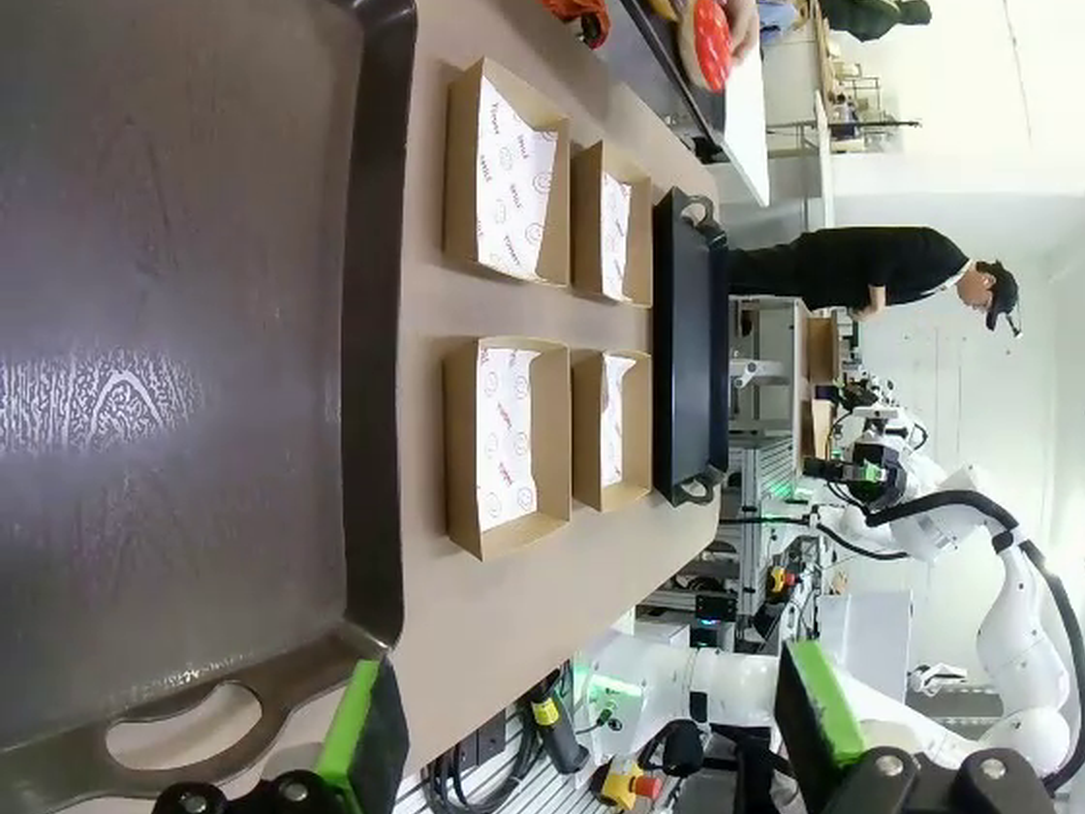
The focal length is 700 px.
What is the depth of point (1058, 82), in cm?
304.8
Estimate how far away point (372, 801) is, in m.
0.113
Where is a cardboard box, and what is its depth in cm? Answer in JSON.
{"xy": [601, 159], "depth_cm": 59.7}
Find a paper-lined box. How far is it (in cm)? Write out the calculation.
Location: (506, 382)
Edge pixels: (507, 338), (507, 551)
Apparent span = 551 - 338 = 213 px
Actual span ≈ 15.4 cm
Distance = focal length * actual span / apparent span = 700 * 15.4 / 213 = 50.6 cm
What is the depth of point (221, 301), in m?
0.281
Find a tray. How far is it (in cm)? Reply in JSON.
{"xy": [204, 111], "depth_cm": 25.9}
